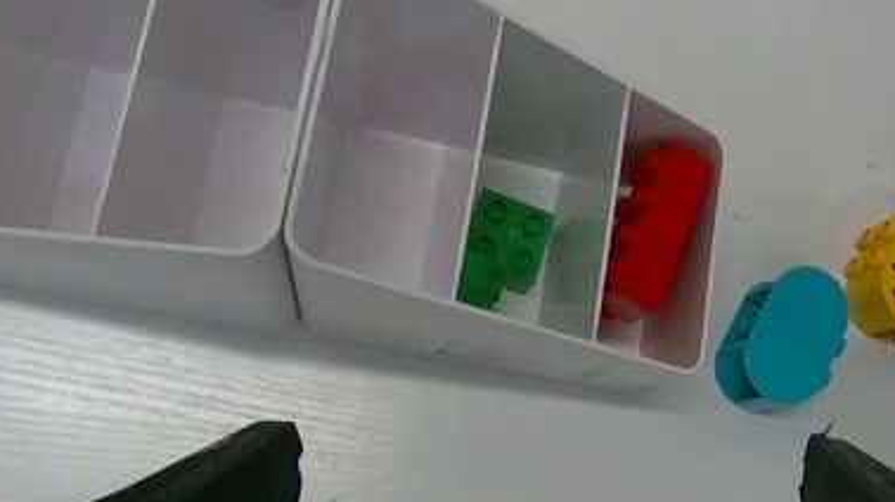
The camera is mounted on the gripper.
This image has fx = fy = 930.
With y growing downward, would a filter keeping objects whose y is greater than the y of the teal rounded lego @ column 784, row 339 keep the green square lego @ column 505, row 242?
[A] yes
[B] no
B
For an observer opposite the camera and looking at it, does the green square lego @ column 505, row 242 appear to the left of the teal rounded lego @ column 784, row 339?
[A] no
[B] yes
A
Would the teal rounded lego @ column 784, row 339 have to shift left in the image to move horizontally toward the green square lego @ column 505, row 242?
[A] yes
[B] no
A
